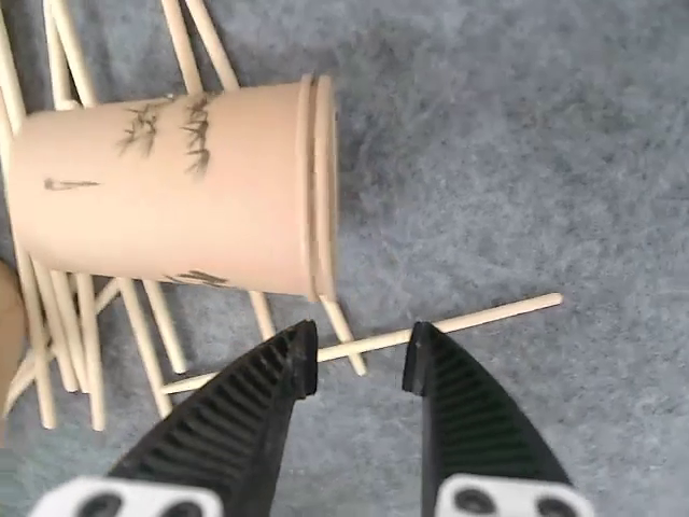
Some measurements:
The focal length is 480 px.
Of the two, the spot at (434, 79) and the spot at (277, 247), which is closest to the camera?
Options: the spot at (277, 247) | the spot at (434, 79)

the spot at (277, 247)

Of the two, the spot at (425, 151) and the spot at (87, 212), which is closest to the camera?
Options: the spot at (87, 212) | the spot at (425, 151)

the spot at (87, 212)

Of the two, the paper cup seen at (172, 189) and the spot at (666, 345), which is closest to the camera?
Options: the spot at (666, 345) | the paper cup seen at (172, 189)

the paper cup seen at (172, 189)

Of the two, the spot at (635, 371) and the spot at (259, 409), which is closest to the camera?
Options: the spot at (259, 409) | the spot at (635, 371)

the spot at (259, 409)

